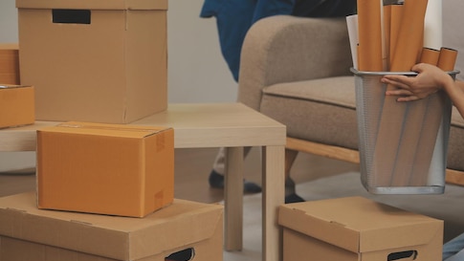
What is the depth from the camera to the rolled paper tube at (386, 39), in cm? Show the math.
Edges: (386, 4), (386, 70)
Physical size parallel to the image plane ≈ 16.1 cm
Size in the image = 70 - 4 = 66 px
Focal length ≈ 1540 px
Depth = focal length * physical size / size in the image = 1540 * 16.1 / 66 = 375.7 cm
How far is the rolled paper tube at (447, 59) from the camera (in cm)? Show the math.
Edges: (450, 48), (445, 71)
Physical size parallel to the image plane ≈ 5.9 cm
Size in the image = sqrt((450 - 445)^2 + (71 - 48)^2) = 24 px
Depth = focal length * physical size / size in the image = 1540 * 5.9 / 24 = 378.6 cm
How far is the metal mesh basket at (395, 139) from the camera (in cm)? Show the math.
Edges: (401, 72), (401, 194)
Physical size parallel to the image plane ≈ 30.7 cm
Size in the image = 194 - 72 = 122 px
Depth = focal length * physical size / size in the image = 1540 * 30.7 / 122 = 387.5 cm
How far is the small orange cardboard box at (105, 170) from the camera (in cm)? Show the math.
Edges: (37, 166), (173, 173)
Physical size parallel to the image plane ≈ 32.4 cm
Size in the image = sqrt((173 - 37)^2 + (173 - 166)^2) = 136 px
Depth = focal length * physical size / size in the image = 1540 * 32.4 / 136 = 366.9 cm
